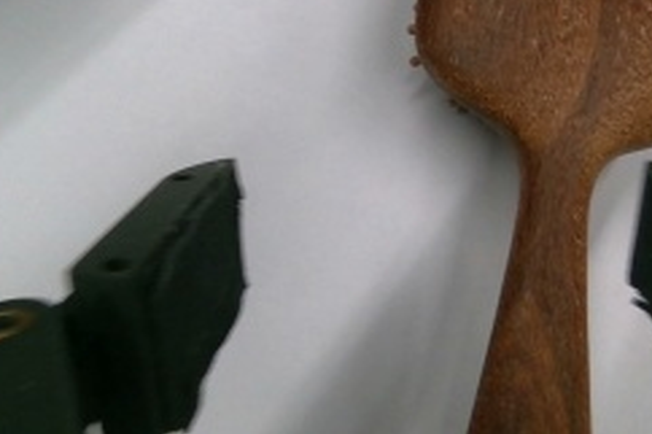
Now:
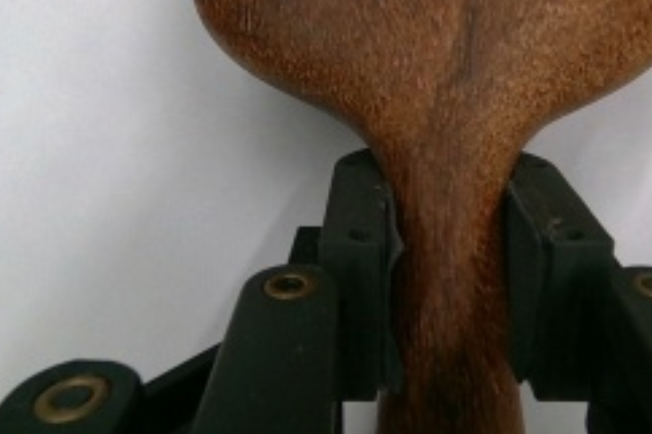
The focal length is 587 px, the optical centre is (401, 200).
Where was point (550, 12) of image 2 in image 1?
[636, 87]
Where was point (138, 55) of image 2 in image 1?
[337, 80]
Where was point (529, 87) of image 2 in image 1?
[618, 128]
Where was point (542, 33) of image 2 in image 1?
[630, 98]
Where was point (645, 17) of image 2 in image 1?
out of view
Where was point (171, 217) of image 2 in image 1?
[350, 189]
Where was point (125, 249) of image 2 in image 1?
[316, 205]
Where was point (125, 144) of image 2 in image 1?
[323, 136]
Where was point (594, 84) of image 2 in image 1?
out of view
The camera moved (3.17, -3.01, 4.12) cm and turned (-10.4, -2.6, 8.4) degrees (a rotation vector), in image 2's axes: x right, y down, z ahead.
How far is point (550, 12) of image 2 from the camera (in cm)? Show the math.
Match in image 1: (636, 87)
Lens distortion: small
Without the rotation = (636, 87) rotated by (10.4, 2.6, -8.4) degrees = (654, -71)
Parallax in x = 654 - 550 = 104 px
Pixels from centre = 654 - 401 = 253 px
Depth = (focal length * move right - pixels from centre * move ahead) / parallax = (587 * 3.17 - 253 * 4.12) / 104 = (1860.79 - 1042.36) / 104 = 818.43 / 104 = 7.9 cm
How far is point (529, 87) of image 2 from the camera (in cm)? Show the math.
Match in image 1: (618, 128)
Lens distortion: small
Without the rotation = (618, 128) rotated by (10.4, 2.6, -8.4) degrees = (638, -22)
Parallax in x = 638 - 529 = 109 px
Pixels from centre = 638 - 401 = 237 px
Depth = (focal length * move right - pixels from centre * move ahead) / parallax = (587 * 3.17 - 237 * 4.12) / 109 = (1860.79 - 976.44) / 109 = 884.35 / 109 = 8.1 cm
